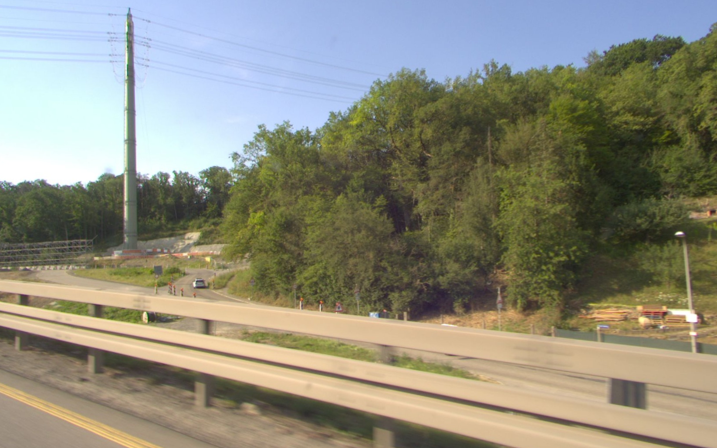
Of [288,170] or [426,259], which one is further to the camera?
[288,170]

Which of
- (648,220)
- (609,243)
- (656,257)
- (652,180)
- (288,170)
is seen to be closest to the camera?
(656,257)

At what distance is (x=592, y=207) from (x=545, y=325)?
44.3 feet

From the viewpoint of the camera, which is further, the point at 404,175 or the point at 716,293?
the point at 404,175

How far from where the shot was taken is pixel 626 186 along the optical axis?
49465 mm

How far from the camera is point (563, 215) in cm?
3731

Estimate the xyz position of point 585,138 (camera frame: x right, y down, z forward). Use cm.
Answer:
(2587, -937, 4817)

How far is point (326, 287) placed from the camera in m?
44.2

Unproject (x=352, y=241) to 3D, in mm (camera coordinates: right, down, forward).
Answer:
(-566, 1504, 38009)

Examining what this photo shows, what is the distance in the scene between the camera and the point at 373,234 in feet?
131

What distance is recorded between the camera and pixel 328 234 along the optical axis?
142 feet

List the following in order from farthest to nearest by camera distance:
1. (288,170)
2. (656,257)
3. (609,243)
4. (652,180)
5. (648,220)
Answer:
(288,170) → (652,180) → (609,243) → (648,220) → (656,257)

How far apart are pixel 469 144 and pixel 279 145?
2480 centimetres

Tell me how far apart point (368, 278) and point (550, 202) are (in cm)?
1721

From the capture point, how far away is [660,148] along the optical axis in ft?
175

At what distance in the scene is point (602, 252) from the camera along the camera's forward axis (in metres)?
40.4

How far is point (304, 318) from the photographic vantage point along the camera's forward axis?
42.1 m

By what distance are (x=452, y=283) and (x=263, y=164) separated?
37.5 m

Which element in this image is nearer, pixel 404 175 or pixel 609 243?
pixel 609 243

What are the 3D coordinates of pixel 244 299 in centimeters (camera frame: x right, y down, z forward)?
(-1492, 950, 5598)

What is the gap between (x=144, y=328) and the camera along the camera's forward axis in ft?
98.1

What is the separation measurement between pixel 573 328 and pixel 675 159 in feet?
98.2

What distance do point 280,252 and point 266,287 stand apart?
5848mm
